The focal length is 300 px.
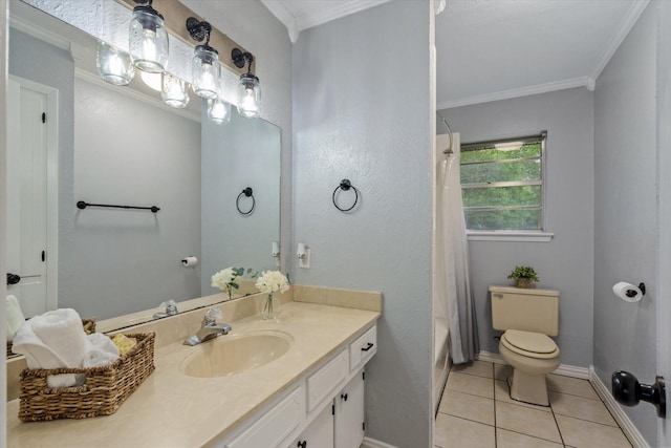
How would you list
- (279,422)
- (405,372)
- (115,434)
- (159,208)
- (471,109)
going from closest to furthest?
(115,434), (279,422), (159,208), (405,372), (471,109)

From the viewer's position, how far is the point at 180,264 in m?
1.32

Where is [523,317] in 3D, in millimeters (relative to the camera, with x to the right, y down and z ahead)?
(1604, 795, 2588)

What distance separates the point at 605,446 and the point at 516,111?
8.47 feet

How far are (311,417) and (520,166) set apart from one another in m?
2.88

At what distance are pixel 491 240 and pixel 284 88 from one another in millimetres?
2296

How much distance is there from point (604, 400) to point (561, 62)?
8.43 feet

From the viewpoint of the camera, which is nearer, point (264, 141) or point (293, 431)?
point (293, 431)

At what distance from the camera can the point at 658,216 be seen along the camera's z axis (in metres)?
0.61

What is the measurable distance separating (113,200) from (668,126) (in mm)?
1512

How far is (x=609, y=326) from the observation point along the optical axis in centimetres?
221

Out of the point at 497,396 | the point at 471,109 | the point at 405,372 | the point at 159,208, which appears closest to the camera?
the point at 159,208

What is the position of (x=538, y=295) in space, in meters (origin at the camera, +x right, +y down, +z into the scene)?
(1.71, 0.60, 2.56)

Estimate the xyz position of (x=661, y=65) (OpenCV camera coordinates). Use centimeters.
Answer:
(66, -32, 61)

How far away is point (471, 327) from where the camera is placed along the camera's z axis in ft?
9.23

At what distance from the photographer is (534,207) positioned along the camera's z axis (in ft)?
9.31

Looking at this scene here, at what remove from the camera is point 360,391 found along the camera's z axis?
164cm

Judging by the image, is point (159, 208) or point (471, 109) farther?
point (471, 109)

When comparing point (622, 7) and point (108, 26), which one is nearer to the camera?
point (108, 26)

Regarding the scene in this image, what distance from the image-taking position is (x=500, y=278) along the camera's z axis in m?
2.85

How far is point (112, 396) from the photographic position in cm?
74

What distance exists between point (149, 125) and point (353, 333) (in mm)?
1206

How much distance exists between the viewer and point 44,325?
721mm
